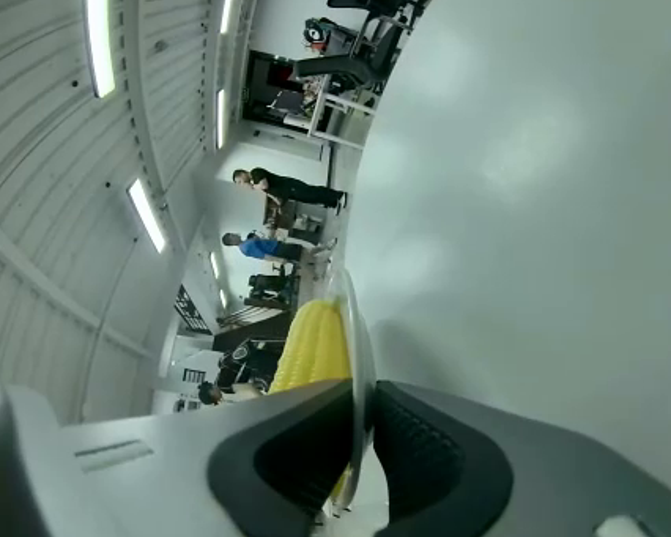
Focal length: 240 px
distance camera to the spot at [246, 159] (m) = 4.24
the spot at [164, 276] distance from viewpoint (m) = 3.36
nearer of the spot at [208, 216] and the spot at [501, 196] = spot at [501, 196]
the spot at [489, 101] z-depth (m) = 0.11
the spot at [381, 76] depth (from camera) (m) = 1.23
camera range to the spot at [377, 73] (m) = 1.23
